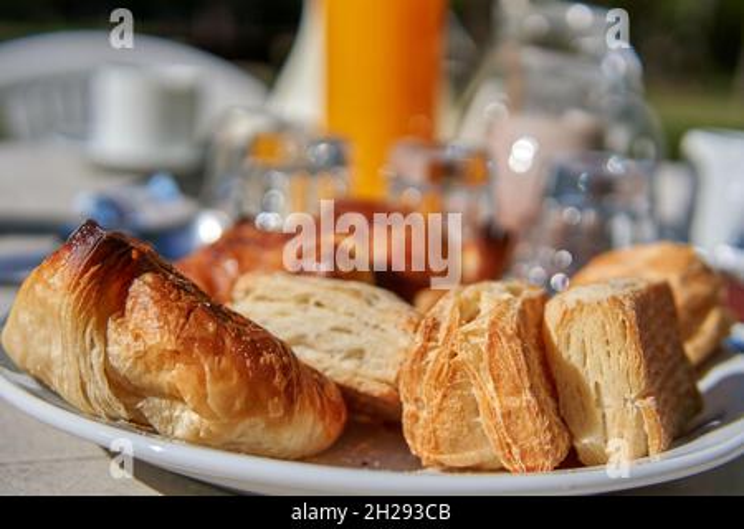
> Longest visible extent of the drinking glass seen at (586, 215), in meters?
0.104 m
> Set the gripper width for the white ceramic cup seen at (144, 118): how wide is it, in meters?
0.082 m
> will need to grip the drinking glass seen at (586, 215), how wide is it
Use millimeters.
63 mm
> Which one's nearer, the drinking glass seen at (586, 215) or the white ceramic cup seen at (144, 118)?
the drinking glass
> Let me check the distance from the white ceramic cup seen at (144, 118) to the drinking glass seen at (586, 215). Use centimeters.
44.2 cm
